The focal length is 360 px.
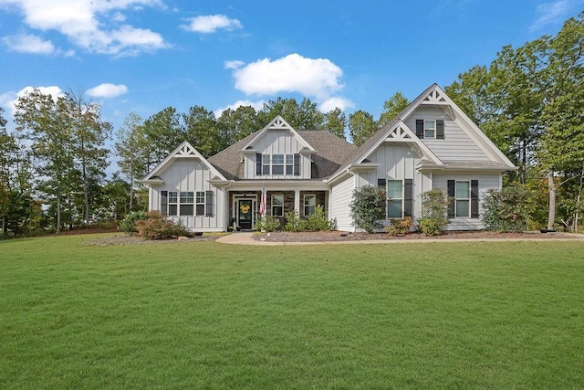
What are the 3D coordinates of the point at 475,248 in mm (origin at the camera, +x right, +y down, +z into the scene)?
(5287, 1548, 10422)

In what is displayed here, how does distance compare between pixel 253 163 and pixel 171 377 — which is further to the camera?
pixel 253 163

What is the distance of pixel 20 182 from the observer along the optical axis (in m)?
26.0

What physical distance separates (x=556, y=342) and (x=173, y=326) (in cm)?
425

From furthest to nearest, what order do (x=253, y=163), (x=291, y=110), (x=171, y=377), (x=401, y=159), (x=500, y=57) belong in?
1. (x=291, y=110)
2. (x=500, y=57)
3. (x=253, y=163)
4. (x=401, y=159)
5. (x=171, y=377)

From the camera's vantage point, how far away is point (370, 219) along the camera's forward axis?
1485 cm

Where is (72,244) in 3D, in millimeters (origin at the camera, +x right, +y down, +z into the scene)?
(-8401, 1886, 13875)

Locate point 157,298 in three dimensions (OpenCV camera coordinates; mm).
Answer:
(-2026, 1552, 5457)

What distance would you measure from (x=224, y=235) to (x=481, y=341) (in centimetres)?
1451

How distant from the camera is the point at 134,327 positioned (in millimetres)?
4227

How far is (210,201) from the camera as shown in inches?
784

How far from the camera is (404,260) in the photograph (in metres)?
8.54

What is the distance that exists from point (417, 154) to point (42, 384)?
15.7 meters

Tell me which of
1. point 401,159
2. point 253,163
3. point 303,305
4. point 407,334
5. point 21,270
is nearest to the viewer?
point 407,334

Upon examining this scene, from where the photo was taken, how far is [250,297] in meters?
5.50

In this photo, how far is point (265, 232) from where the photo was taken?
58.9 feet

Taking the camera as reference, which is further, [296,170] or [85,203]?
[85,203]

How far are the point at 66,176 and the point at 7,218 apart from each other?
4.53 meters

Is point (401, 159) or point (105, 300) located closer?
point (105, 300)

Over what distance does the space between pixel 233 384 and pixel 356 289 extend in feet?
10.9

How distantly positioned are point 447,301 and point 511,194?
38.4 feet

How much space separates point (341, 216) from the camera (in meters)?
18.1

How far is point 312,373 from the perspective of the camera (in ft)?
10.4
